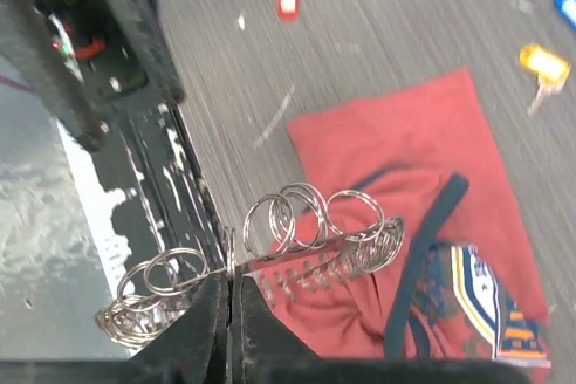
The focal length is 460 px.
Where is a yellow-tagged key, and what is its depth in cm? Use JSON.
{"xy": [541, 62], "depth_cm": 45.3}
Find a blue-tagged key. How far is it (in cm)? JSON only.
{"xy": [575, 11], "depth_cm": 45.6}
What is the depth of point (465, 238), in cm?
43.9
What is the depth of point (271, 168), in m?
0.48
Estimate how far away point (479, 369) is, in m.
0.03
